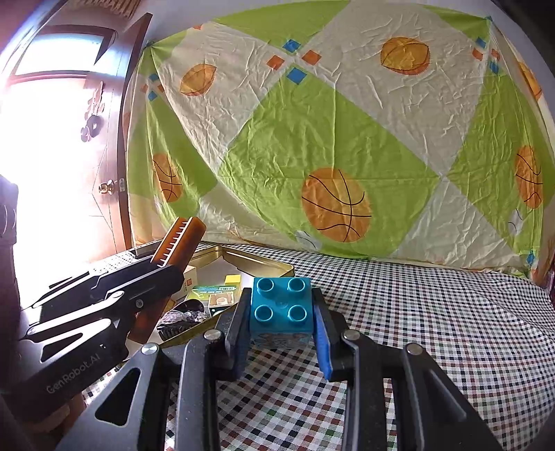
camera to the point at column 150, row 246 distance pls
The camera is separated from the point at column 150, row 246 by 566 mm.

In three-dimensional space, how far apart are the point at column 106, row 244 and the point at column 173, row 243?
The vector from the point at column 106, row 244 to the point at column 173, row 243 has a length of 1024 mm.

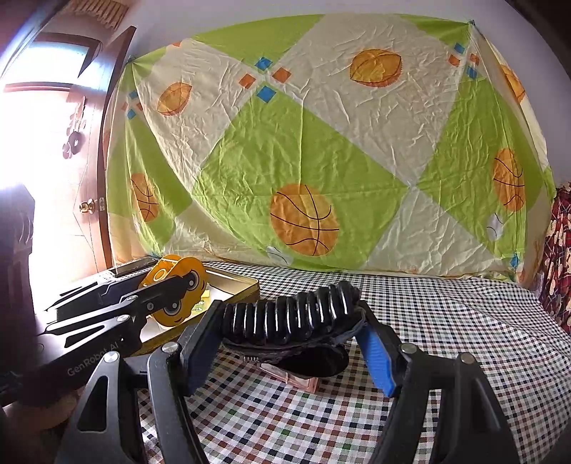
camera to the point at column 392, row 112 distance pls
The camera is separated from the point at column 392, row 112 by 375 mm.

In three-dimensional space, how far apart are the point at column 196, row 187 and the point at column 324, row 230?
The vector from the point at column 196, row 187 to the point at column 324, row 230 has a length of 349 mm.

